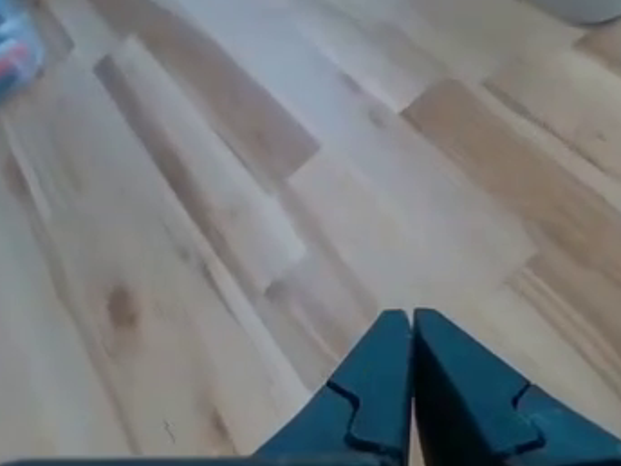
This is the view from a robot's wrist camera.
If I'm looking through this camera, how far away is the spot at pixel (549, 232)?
approximately 267 millimeters
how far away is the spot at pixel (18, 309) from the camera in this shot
approximately 394 millimeters
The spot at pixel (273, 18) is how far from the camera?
approximately 422 millimeters
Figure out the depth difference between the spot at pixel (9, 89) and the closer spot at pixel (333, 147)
approximately 172 millimeters
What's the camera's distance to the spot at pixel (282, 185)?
approximately 348 millimeters
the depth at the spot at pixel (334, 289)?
approximately 303 millimeters
